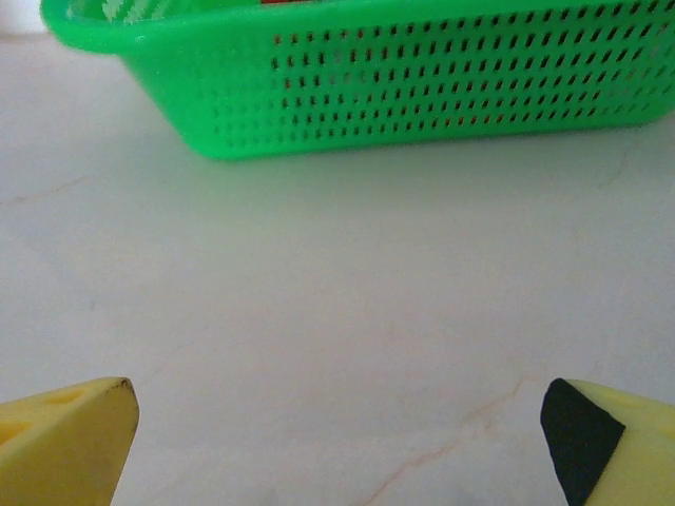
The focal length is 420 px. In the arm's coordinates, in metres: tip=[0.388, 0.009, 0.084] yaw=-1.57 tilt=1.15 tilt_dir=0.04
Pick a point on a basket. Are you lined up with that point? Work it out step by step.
Basket: at (348, 95)
Where the gripper would land if it went straight down: (354, 466)
Offset right in the image: about 0.002 m
Offset up in the image: about 0.154 m
Image right, in the arm's axes = (cos(yaw), sin(yaw)) = (cos(-1.57), sin(-1.57)) = (0.001, -1.000)
Image up, in the arm's axes = (-sin(yaw), cos(yaw)) = (1.000, 0.001)
Move = offset right * image right + offset up * image up = 0.002 * (0.001, -1.000) + 0.154 * (1.000, 0.001) = (0.154, -0.002) m
New position = tip + move = (0.388, 0.009) + (0.154, -0.002) = (0.542, 0.007) m
Length of the move = sqrt(0.154^2 + (-0.002)^2) = 0.154 m
Lined up (within 0.02 m)? 0.154 >= 0.02, so no
